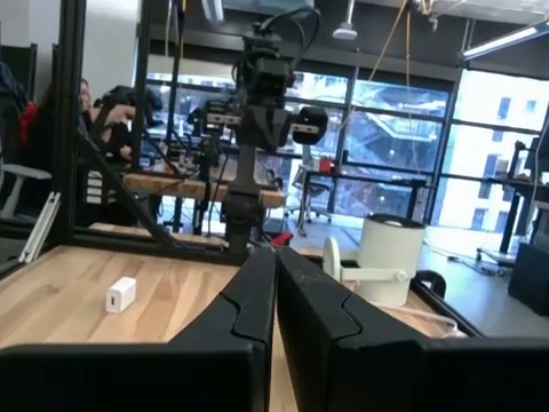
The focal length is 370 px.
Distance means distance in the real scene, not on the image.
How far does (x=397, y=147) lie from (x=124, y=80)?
10.434 ft

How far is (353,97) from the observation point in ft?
14.651

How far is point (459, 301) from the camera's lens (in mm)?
2933

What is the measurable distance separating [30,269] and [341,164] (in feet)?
13.801

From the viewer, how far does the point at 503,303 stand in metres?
3.031

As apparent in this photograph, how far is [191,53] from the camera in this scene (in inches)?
152.14

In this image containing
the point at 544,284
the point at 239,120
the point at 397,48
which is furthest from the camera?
the point at 397,48

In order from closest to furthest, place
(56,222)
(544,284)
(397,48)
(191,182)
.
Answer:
(56,222) < (191,182) < (544,284) < (397,48)

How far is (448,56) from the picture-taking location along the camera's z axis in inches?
174.18

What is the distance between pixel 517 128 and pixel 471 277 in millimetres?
2197

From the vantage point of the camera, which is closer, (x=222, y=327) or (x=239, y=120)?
(x=222, y=327)

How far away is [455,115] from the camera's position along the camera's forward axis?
4581 millimetres

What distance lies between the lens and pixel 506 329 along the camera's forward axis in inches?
101.48

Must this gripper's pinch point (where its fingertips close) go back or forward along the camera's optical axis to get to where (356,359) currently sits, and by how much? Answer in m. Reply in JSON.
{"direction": "back", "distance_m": 0.057}

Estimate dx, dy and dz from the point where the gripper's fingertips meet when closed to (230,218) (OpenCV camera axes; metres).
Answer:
(-0.093, 0.007, 0.645)

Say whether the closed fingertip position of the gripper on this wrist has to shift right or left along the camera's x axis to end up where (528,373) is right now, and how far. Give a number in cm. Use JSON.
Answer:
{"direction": "right", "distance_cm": 2.2}

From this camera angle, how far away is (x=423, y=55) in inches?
173.57

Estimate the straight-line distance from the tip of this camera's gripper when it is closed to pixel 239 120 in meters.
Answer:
0.477

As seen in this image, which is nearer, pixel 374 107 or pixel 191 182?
pixel 191 182

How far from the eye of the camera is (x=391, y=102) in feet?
14.811

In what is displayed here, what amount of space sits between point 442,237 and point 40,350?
5004 mm

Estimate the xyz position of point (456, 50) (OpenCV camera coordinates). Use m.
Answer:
(2.092, -1.787, 4.409)

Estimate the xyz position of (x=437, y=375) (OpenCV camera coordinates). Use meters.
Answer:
(0.015, 0.016, 0.036)

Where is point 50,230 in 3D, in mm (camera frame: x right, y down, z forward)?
(-448, 49, 710)

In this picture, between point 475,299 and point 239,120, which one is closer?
point 239,120

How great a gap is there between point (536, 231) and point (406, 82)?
2.085 metres

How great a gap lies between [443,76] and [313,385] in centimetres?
504.9
